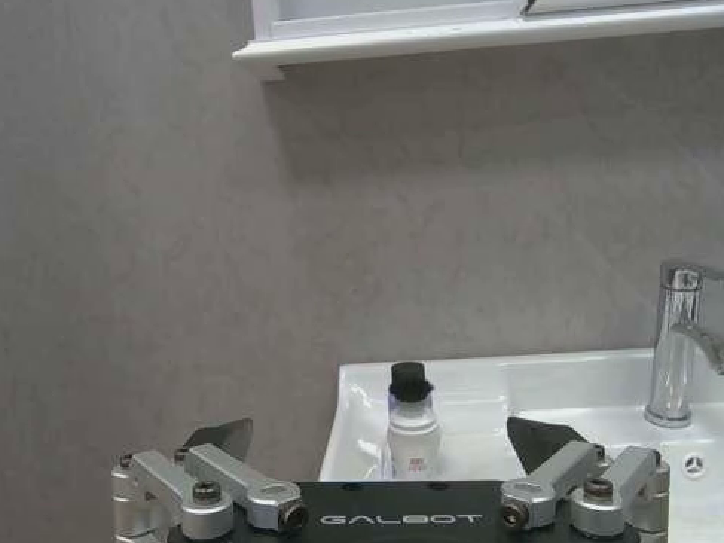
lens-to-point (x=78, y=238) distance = 773 mm
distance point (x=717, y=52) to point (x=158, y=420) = 854 mm
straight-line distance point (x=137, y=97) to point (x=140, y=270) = 221 mm
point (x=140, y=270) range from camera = 777 mm
